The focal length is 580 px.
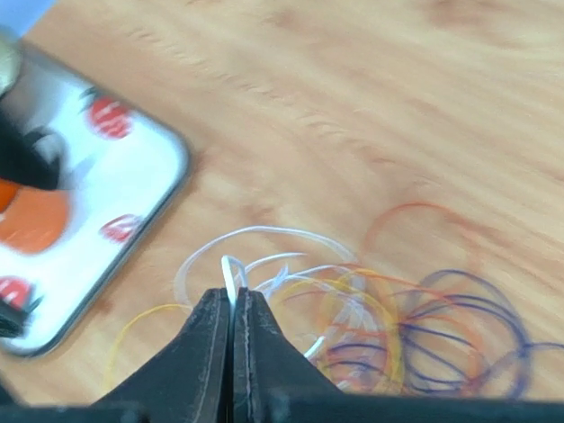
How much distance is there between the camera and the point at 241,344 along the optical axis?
0.104 metres

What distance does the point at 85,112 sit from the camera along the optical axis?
631 mm

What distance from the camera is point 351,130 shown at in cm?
55.7

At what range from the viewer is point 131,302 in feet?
1.739

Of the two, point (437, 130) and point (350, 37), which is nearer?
point (437, 130)

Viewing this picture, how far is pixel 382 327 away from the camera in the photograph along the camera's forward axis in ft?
1.560

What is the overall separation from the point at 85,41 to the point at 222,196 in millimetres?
285

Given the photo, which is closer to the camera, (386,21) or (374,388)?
(374,388)

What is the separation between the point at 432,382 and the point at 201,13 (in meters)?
0.458

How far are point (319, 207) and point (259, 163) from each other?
0.077m

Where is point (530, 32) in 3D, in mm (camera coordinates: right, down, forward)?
(226, -163, 559)

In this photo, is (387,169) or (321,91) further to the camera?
(321,91)

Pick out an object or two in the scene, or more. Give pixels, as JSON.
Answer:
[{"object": "white strand", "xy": [272, 229]}]

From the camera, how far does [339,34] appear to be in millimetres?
604

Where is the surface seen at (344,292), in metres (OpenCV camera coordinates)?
(0.052, 0.069, 0.494)

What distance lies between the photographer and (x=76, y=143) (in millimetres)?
616

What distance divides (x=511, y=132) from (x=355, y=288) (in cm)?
19.2

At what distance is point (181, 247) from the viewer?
1.784 ft
